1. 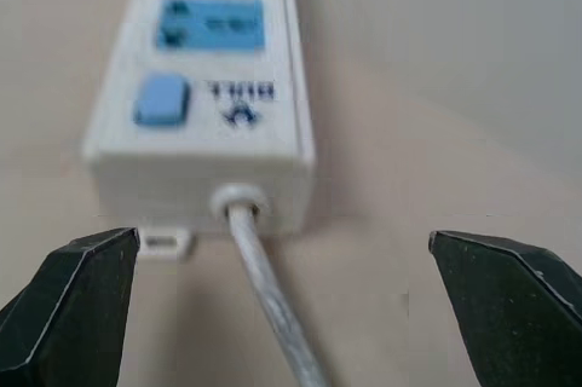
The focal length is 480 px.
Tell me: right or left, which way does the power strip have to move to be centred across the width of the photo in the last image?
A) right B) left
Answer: A)
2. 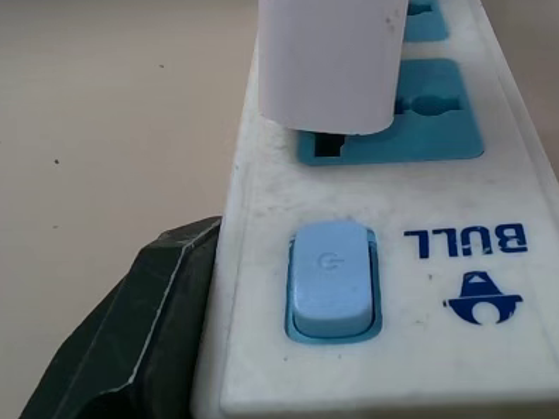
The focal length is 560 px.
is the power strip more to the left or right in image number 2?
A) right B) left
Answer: A)
